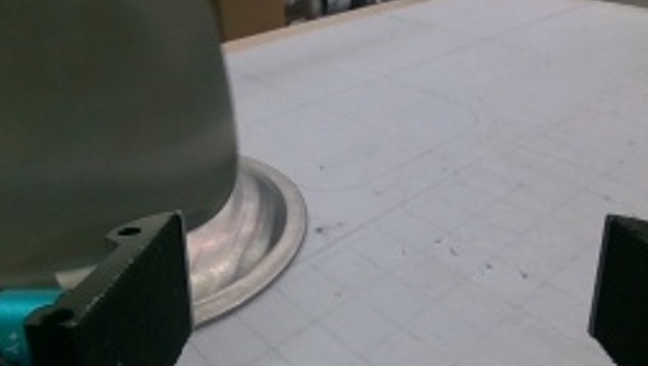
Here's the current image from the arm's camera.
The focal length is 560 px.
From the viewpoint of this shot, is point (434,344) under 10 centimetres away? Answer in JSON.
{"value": false}

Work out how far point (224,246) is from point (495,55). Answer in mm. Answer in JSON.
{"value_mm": 320}

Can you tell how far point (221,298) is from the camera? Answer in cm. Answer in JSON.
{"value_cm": 20.8}

